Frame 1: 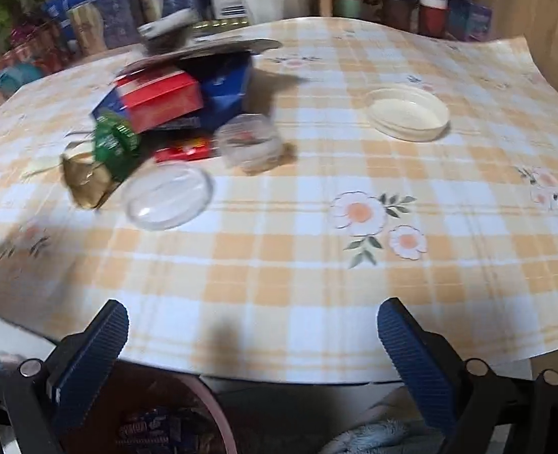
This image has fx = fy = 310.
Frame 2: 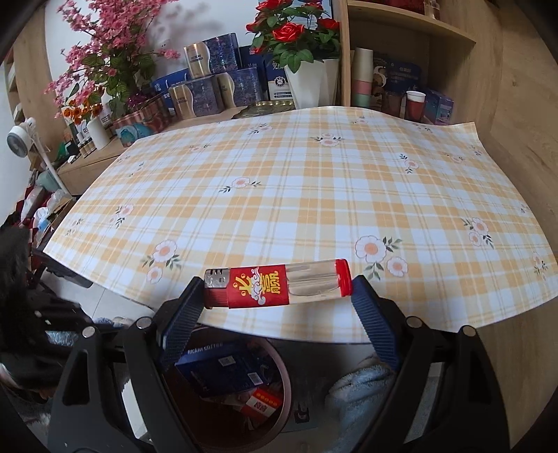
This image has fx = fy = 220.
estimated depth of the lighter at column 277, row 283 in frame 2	11.2cm
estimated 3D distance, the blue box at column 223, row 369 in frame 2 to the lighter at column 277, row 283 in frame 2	33.8cm
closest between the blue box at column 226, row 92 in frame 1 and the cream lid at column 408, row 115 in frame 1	the blue box
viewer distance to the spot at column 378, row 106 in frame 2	65.6cm
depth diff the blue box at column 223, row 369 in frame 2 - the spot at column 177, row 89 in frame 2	-37.0cm
